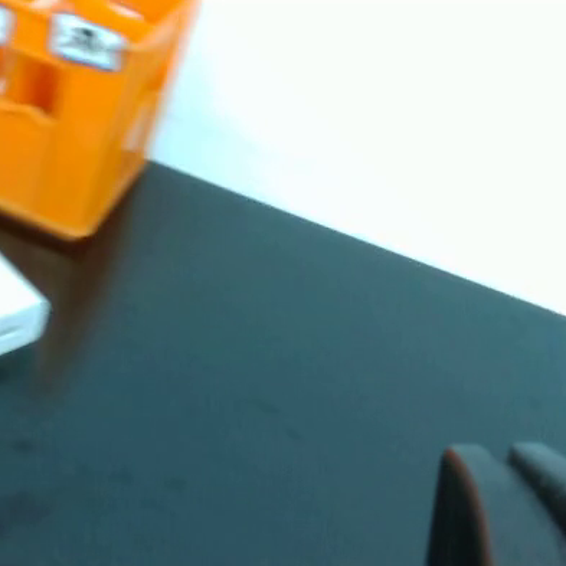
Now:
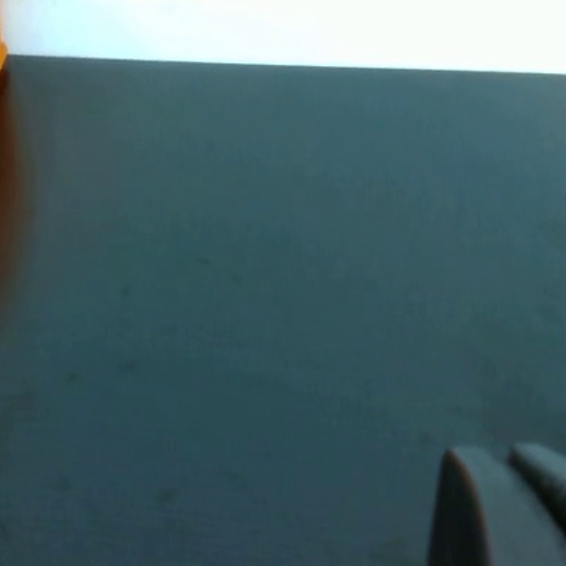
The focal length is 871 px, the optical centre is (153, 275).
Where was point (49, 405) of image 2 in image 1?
[98, 498]
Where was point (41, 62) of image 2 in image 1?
[171, 175]
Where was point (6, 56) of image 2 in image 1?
[143, 160]
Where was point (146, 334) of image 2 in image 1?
[199, 462]
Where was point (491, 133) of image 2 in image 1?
[557, 381]
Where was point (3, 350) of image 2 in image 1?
[71, 431]
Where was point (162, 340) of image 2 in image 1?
[212, 472]
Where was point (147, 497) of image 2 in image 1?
out of view
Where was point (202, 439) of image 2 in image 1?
out of view
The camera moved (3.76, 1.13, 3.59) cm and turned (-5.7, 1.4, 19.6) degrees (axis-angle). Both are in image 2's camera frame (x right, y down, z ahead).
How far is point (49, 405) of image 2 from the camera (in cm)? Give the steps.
Match in image 1: (98, 498)
Lens distortion: small
Without the rotation = (98, 498) rotated by (5.7, -1.4, -19.6) degrees = (140, 418)
Shift in x = 140 - 49 = 91 px
Pixels from centre = 140 - 153 = -13 px
Depth = (focal length · move right - pixels from centre · move ahead) / shift = (871 · 3.76 - (-13) · 3.59) / 91 = (3274.96 - (-46.67)) / 91 = 3321.63 / 91 = 36.5 cm
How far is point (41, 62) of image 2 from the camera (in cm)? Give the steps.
Match in image 1: (171, 175)
Lens distortion: small
Without the rotation = (171, 175) rotated by (5.7, -1.4, -19.6) degrees = (100, 91)
Shift in x = 100 - 41 = 59 px
Pixels from centre = 100 - 153 = -53 px
Depth = (focal length · move right - pixels from centre · move ahead) / shift = (871 · 3.76 - (-53) · 3.59) / 59 = (3274.96 - (-190.27)) / 59 = 3465.23 / 59 = 58.7 cm
